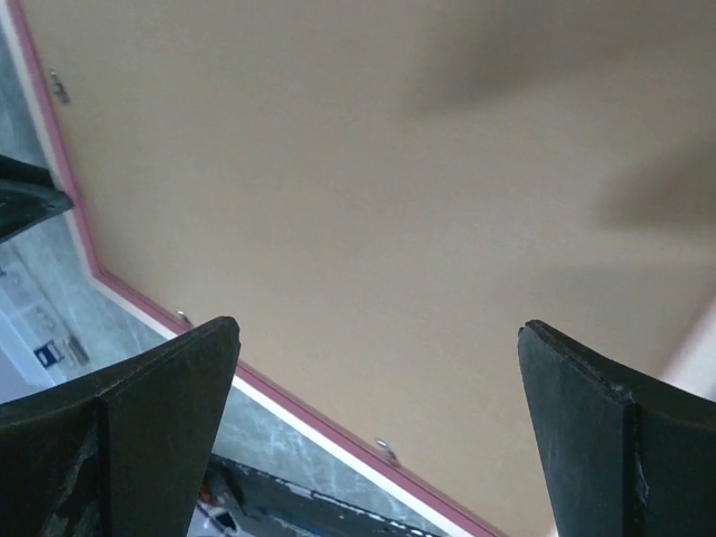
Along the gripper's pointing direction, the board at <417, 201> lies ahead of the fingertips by 3.2 in.
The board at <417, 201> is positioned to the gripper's right.
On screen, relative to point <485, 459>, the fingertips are higher.
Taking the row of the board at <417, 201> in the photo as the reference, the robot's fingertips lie below it.
